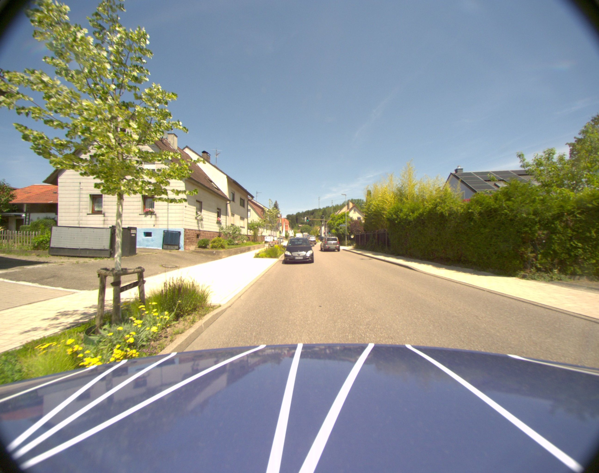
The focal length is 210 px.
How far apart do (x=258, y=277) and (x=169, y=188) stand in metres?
6.48

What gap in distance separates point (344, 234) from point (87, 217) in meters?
29.3

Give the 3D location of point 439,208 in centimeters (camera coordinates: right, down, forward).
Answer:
(664, -144, 1005)

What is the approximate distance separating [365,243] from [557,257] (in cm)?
1663

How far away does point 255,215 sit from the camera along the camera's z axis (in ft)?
136

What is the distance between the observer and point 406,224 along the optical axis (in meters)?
13.0

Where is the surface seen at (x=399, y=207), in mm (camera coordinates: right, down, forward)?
(6759, -2110, 14328)

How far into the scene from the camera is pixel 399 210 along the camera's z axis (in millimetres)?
14194

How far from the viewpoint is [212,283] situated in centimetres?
755

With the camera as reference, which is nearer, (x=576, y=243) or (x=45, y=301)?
(x=45, y=301)

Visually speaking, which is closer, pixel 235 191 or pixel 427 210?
pixel 427 210

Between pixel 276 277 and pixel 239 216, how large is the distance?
64.9 ft

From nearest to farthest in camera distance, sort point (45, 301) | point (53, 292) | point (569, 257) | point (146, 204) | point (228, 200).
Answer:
point (45, 301)
point (53, 292)
point (569, 257)
point (146, 204)
point (228, 200)

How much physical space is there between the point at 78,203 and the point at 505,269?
942 inches

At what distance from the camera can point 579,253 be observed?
5858 millimetres

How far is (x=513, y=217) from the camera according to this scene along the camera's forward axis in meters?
6.73

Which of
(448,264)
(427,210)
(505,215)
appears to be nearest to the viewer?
(505,215)

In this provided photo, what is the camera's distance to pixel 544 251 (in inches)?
247

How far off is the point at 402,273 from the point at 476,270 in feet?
8.42

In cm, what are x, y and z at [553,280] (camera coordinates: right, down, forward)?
(729, 119, 606)

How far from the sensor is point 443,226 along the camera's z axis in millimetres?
9983

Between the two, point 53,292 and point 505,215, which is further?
point 505,215

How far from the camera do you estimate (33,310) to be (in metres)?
4.46
